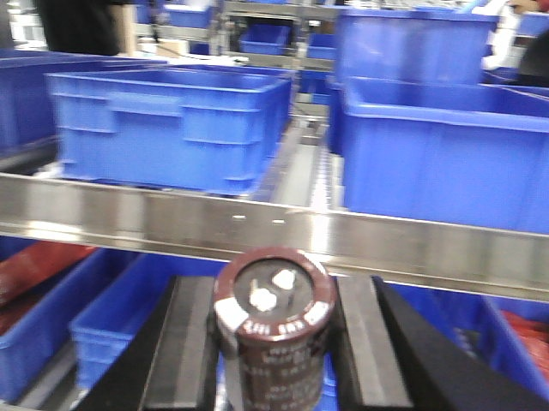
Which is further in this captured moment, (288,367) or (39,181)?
(39,181)

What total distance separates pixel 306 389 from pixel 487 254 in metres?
0.533

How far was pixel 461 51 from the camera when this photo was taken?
92.2cm

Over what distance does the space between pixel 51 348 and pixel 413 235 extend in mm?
998

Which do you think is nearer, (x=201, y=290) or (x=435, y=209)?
(x=201, y=290)

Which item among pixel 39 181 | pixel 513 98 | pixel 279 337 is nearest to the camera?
pixel 279 337

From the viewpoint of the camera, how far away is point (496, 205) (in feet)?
1.856

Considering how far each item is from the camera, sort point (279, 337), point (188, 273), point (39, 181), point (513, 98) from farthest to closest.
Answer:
point (188, 273)
point (513, 98)
point (39, 181)
point (279, 337)

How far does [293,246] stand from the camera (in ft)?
1.859

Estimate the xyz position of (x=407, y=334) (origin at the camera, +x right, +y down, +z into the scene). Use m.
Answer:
(0.026, 0.028, 0.084)

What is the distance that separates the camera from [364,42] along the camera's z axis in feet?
3.134

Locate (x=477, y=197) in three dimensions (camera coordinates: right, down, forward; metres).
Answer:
(0.267, 0.007, 0.565)

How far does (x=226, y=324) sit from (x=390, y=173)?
50.8 centimetres

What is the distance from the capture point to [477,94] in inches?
36.16

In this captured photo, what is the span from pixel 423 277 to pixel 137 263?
91.6 centimetres

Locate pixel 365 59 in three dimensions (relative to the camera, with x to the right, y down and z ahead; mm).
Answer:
(207, -300, 968)

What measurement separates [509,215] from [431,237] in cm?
11.5

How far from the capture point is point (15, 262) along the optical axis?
120.5 cm

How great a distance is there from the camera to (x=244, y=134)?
0.589 meters

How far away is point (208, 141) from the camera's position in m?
0.582

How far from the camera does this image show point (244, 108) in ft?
1.876

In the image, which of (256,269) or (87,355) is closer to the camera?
(256,269)

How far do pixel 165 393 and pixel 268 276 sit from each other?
37mm
